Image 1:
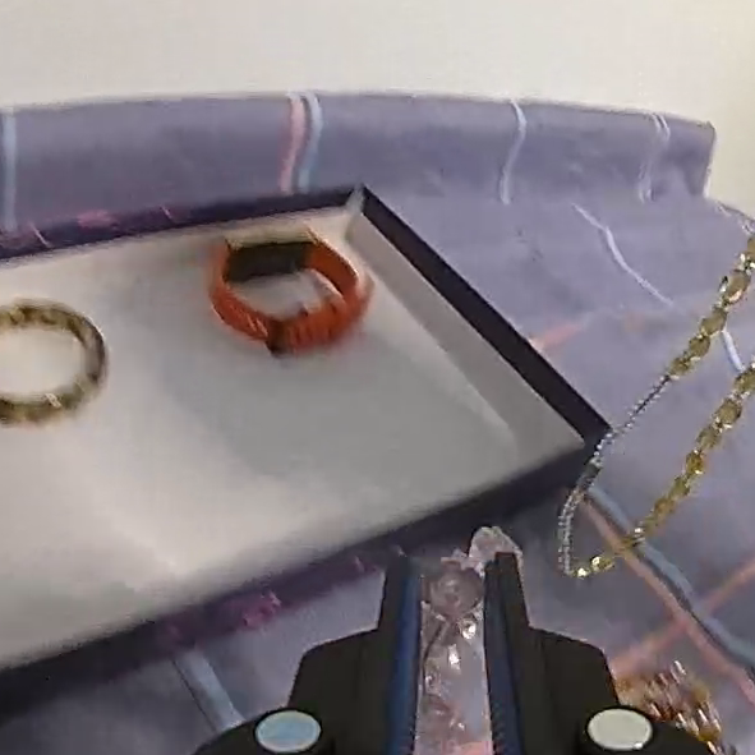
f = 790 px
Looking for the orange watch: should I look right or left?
Left

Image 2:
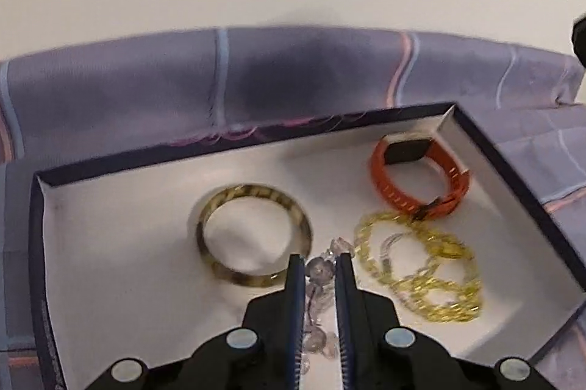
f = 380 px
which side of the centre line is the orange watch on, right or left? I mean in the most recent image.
Right

